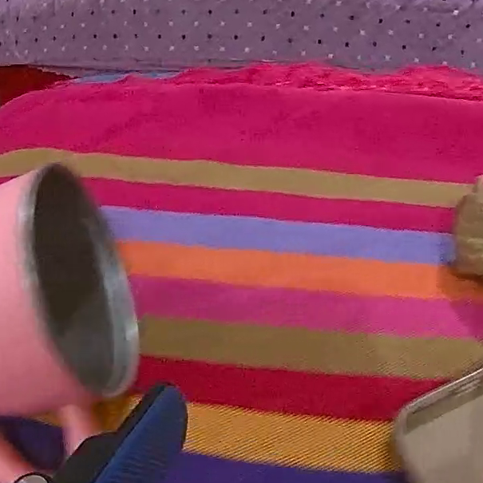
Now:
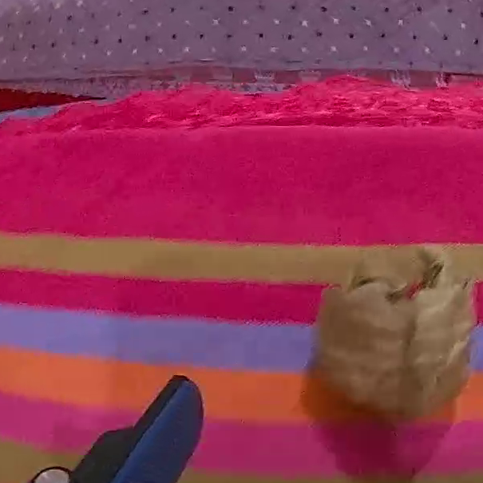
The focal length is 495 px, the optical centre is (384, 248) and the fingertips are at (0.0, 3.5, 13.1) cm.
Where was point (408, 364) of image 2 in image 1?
out of view
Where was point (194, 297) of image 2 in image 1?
[341, 210]
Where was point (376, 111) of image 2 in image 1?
[468, 92]
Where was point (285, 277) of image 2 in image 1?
[414, 200]
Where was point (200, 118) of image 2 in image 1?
[322, 86]
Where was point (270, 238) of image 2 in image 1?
[398, 173]
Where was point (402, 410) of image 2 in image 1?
out of view
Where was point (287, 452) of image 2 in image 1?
[431, 320]
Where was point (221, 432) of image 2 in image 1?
[375, 304]
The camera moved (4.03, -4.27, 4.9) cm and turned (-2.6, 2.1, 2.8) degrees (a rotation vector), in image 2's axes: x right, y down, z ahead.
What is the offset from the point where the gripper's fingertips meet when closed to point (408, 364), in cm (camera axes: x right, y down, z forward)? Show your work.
Same point in image 1: out of view, so can't triangulate
Depth ≈ 12.9 cm
Right of the camera = (x − centre x) × depth / focal length = (408 − 384) × 12.9 / 495 = 0.6 cm
Down from the camera = (y − centre y) × depth / focal length = (364 − 248) × 12.9 / 495 = 3.0 cm
Offset = (right, down, depth) − fingertips = (0.6, 3.0, 12.9) − (0.0, 3.5, 13.1) = (0.6, -0.5, -0.2) cm
Would closing now pinch that exact spot? yes
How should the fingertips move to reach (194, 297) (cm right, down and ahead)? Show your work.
Same point in image 1: (341, 210)
Lens distortion: too large to triangulate
Depth ≈ 16.6 cm
Right of the camera ≈ -6.7 cm
Down from the camera ≈ 1.7 cm
Offset = (right, down, depth) − fingertips = (-6.7, 1.7, 16.6) − (0.0, 3.5, 13.1) = (-6.7, -1.8, 3.5) cm
Would closing now pinch that exact spot? no
